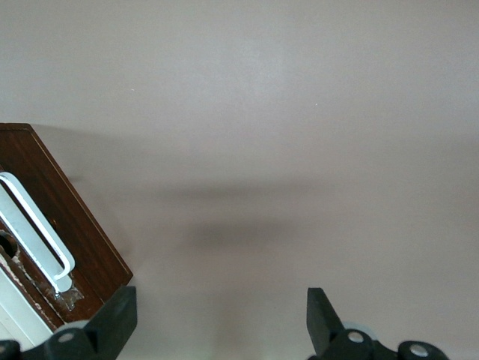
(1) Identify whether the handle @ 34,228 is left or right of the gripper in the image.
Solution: Left.
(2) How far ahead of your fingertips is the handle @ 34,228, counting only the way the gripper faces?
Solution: About 254 mm.
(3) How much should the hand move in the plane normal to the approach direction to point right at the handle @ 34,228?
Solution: 290 mm to the left; 55 mm down.
